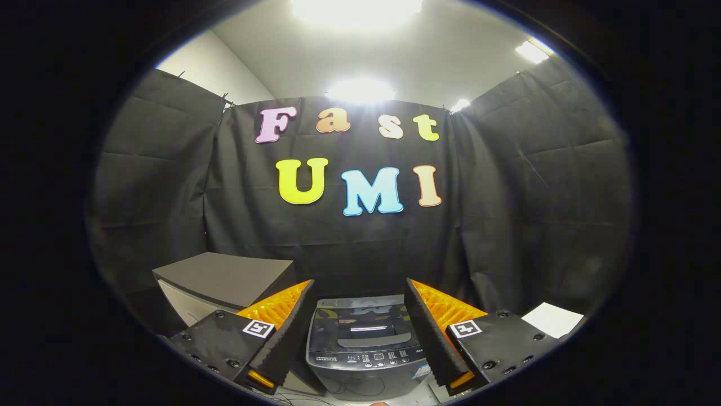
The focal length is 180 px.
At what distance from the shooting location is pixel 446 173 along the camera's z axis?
115.0 centimetres

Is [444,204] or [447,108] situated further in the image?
[447,108]

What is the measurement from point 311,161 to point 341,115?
1.496ft

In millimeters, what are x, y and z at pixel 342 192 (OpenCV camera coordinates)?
(-134, -123, 1084)

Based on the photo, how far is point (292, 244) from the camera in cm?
101.7

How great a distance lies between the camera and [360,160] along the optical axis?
1.108m

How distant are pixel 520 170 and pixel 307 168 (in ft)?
4.061

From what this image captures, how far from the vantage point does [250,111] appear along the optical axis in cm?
98.8

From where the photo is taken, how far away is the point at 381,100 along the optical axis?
120.9 centimetres

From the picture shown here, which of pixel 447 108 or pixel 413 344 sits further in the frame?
pixel 447 108

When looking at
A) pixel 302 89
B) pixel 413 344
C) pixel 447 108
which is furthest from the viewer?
pixel 302 89

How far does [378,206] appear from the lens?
1.085 m

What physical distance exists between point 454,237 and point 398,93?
8.862ft

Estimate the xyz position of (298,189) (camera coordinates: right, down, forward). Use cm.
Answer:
(-40.5, -14.5, 105.7)

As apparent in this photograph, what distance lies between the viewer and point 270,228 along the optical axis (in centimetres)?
99.1

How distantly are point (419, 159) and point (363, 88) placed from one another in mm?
2168

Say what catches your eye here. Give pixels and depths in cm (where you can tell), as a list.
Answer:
- washing machine [366, 353]
- grey box [226, 279]: 32.6 cm

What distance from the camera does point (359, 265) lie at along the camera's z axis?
1.057 meters
